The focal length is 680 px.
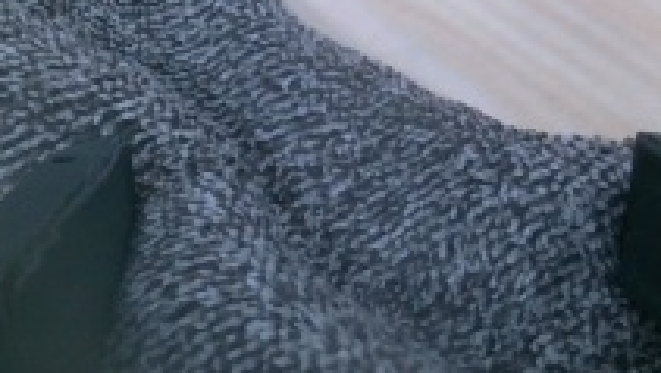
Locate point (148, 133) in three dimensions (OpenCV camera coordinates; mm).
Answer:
(-26, -8, 95)

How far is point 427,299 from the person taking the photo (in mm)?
93

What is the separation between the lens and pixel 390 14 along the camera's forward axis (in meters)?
0.144

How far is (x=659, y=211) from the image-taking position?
87mm

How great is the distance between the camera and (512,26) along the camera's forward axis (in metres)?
0.141

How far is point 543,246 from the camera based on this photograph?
95mm

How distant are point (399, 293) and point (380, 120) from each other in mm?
27

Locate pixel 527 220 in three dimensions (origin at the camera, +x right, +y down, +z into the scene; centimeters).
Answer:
(2.8, 0.5, 9.6)

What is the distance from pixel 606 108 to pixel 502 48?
2.3 cm

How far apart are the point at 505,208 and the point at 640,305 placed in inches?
0.83

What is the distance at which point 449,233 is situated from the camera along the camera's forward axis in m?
0.096

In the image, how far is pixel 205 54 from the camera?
4.47 inches

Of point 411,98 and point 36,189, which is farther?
point 411,98

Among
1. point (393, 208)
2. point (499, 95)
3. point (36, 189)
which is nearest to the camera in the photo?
point (36, 189)

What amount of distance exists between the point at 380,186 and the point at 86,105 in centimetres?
4.4

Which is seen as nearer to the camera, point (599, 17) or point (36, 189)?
point (36, 189)

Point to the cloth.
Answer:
[333, 277]

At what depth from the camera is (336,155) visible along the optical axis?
0.102 m
